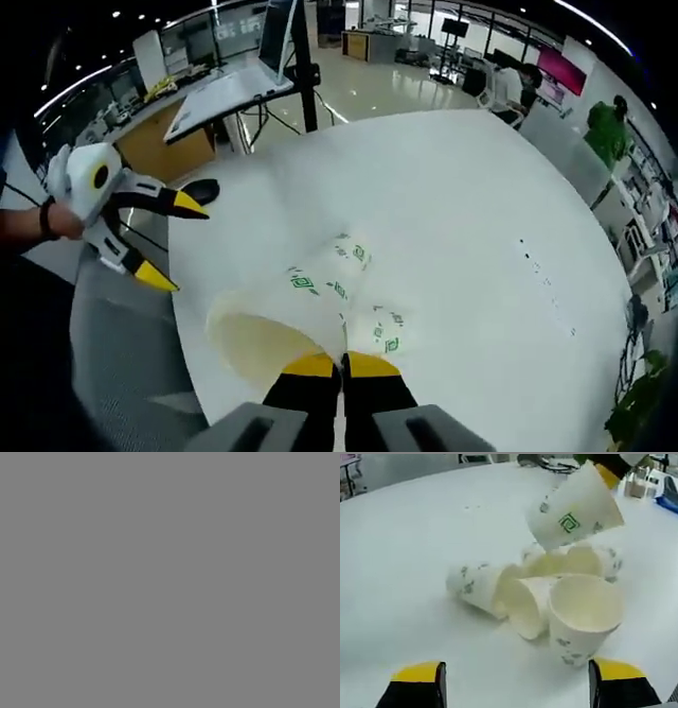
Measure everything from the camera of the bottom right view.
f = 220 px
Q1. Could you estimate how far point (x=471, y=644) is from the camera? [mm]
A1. 258 millimetres

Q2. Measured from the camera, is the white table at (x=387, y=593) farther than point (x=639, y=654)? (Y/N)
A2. Y

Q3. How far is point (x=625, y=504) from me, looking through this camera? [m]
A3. 0.634 metres

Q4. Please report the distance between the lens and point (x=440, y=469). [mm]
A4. 987 millimetres

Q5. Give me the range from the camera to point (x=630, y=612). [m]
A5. 0.288 metres

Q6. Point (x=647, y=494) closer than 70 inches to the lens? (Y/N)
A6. Y

